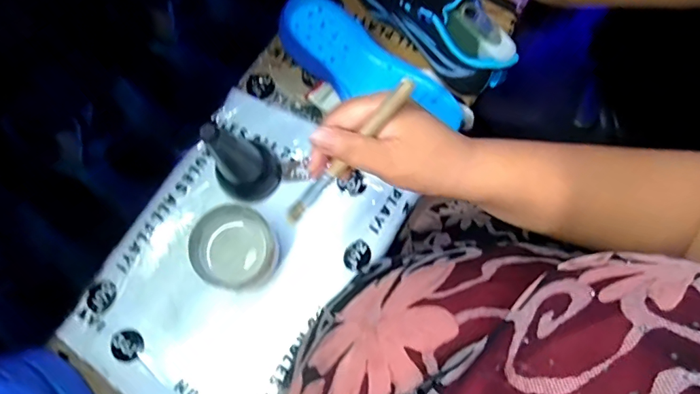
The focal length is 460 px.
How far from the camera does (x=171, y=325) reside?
0.482 m

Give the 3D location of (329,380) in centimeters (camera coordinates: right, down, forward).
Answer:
(-1.4, 13.2, 33.1)

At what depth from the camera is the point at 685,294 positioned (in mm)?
205

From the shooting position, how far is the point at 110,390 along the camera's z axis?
0.465m

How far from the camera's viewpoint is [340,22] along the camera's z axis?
0.549 metres

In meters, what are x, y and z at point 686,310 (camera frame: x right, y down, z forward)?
(0.146, 0.049, 0.200)

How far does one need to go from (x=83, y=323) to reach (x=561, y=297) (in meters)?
0.459

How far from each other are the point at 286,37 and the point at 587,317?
17.23 inches

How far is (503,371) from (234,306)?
12.83 inches

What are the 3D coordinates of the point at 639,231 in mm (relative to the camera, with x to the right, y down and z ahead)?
(205, 25, 327)

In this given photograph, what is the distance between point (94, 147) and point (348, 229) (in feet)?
1.074

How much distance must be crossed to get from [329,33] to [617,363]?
461 millimetres

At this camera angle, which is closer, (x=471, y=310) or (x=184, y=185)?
(x=471, y=310)

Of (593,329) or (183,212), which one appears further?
(183,212)

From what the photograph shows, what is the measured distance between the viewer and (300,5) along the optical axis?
552 millimetres

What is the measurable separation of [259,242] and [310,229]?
2.53 inches

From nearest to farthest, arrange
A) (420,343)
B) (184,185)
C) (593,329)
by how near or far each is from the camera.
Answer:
(593,329) → (420,343) → (184,185)

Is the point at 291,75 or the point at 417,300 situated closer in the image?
the point at 417,300

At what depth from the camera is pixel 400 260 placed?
474 millimetres

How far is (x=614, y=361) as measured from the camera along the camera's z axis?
0.199 m

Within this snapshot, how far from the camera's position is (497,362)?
0.792 feet

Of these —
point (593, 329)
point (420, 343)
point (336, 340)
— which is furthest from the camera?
point (336, 340)

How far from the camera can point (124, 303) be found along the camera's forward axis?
0.484 m
